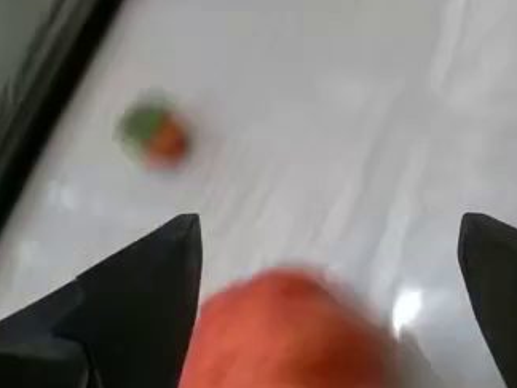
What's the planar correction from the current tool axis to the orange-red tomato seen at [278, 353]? 1.2 cm left; 6.4 cm down
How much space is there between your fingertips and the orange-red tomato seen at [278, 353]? 7.5 cm
